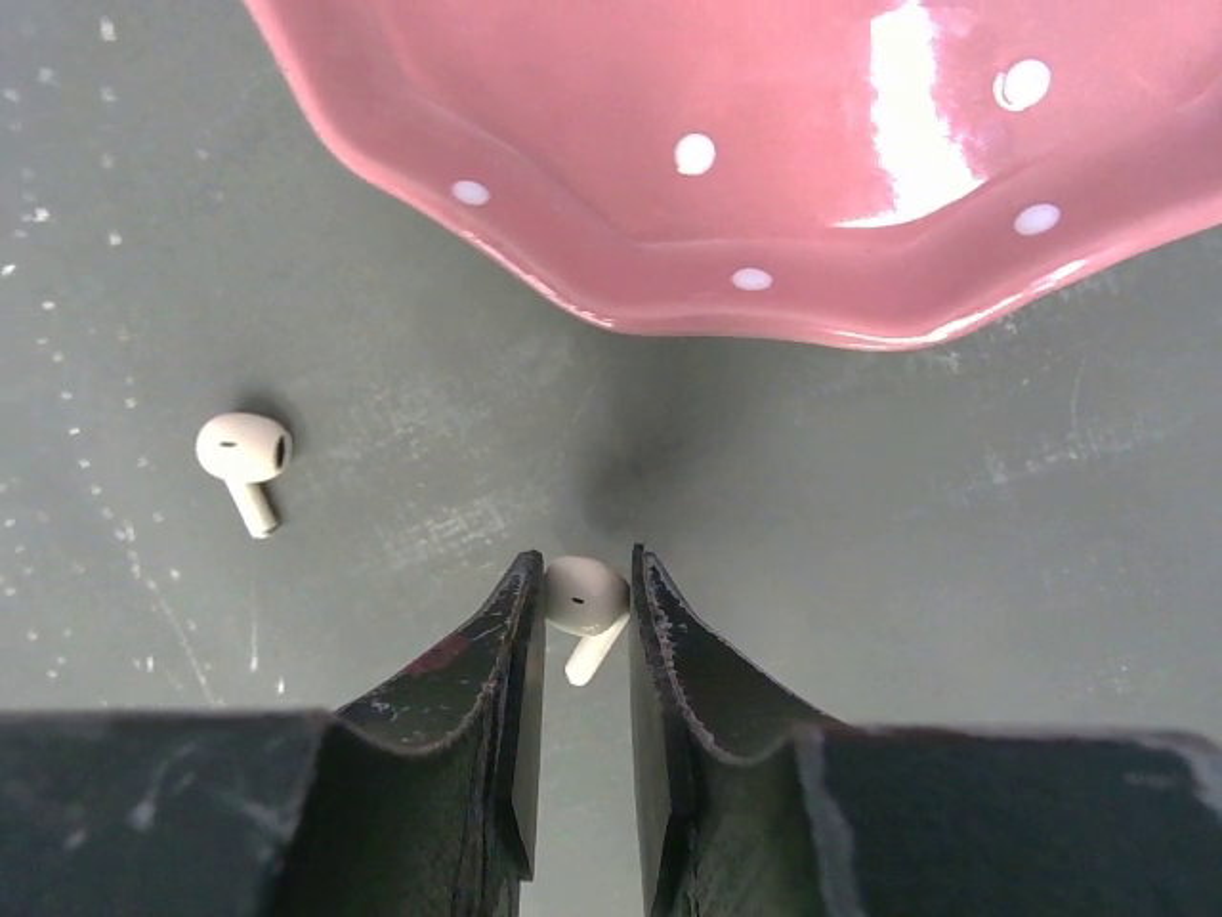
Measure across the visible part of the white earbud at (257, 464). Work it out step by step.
True span ~ 1.8 cm
Endpoints: (227, 486), (291, 440)
Apparent span = sqrt((291 - 227)**2 + (486 - 440)**2) = 79 px
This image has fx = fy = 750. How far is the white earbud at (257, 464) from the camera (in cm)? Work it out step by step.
Depth = focal length * true span / apparent span = 750 * 1.8 / 79 = 17.1 cm
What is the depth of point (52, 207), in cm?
16.0
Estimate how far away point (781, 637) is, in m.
0.165
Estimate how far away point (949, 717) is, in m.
0.164
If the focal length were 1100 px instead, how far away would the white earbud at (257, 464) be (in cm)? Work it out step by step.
Depth = focal length * true span / apparent span = 1100 * 1.8 / 79 = 25.1 cm
